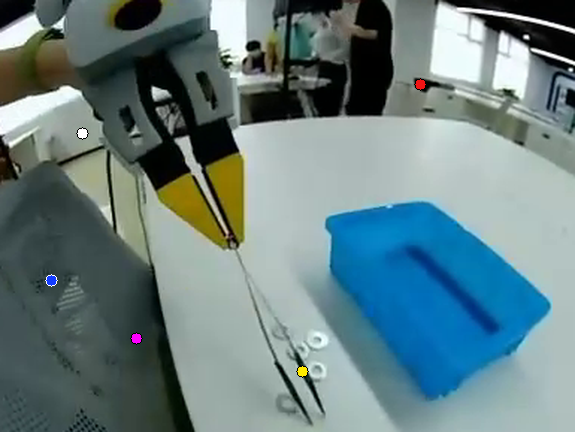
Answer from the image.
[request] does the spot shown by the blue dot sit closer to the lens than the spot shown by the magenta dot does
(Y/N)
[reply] Y
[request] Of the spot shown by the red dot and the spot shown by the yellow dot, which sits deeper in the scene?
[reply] spot shown by the red dot
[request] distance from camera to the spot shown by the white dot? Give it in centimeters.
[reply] 352.1
